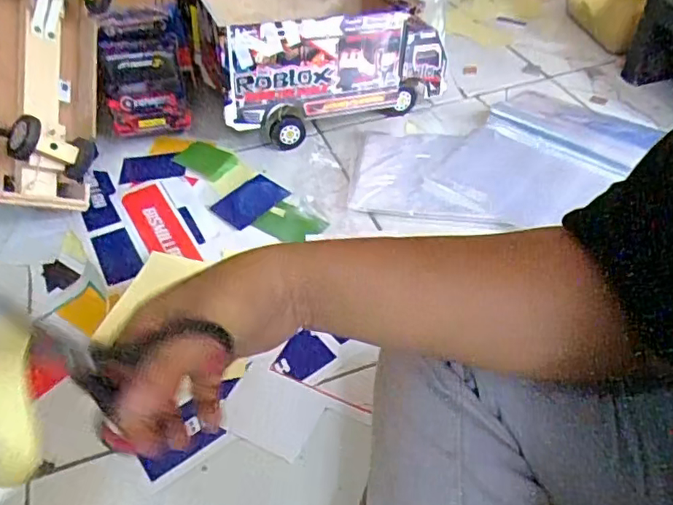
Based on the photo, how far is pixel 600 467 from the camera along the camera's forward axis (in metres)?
0.335

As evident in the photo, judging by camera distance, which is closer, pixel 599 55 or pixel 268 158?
pixel 268 158

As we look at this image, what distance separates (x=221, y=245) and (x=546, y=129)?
1.573ft

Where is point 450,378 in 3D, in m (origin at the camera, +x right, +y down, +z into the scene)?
(0.070, 0.077, 0.348)

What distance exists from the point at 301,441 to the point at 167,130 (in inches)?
18.98

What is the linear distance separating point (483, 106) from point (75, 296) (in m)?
0.638

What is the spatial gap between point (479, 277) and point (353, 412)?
26.0cm

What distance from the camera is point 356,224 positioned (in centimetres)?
69.8

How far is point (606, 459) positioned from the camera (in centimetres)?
33.5

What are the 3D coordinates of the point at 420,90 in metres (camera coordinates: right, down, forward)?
(0.124, -0.240, 0.839)

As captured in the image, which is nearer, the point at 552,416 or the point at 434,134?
the point at 552,416

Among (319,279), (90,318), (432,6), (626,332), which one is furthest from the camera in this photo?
(432,6)

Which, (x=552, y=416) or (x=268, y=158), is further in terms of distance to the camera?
(x=268, y=158)

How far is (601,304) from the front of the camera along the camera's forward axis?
32.2 cm

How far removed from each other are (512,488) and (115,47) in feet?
2.271

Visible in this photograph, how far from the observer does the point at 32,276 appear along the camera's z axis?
0.643 meters

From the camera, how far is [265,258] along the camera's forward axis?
29.7 cm

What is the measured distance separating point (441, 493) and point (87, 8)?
0.669 m

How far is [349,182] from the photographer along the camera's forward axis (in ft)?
2.446

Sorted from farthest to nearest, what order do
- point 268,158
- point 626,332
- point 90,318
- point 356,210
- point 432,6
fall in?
point 432,6 > point 268,158 > point 356,210 > point 90,318 > point 626,332

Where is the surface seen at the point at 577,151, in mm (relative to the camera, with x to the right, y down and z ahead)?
(329, -139, 773)

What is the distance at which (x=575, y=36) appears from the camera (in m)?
1.049

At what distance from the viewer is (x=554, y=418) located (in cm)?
34.1
